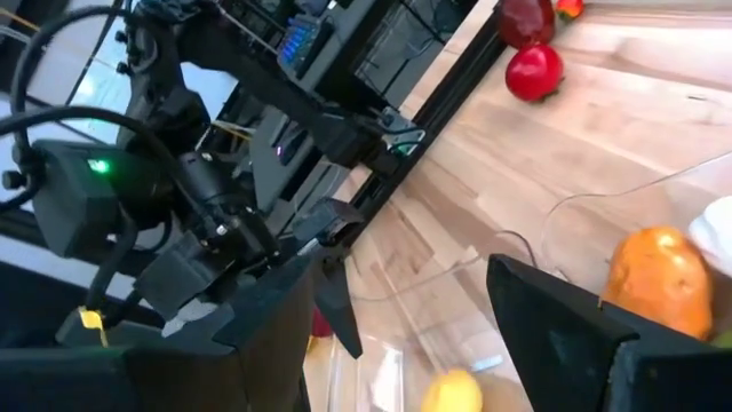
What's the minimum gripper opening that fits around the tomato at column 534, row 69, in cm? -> 6.7 centimeters
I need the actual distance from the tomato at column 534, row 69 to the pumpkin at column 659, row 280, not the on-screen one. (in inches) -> 12.1 inches
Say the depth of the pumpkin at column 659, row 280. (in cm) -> 25.8 centimeters
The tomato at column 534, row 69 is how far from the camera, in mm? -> 467 millimeters
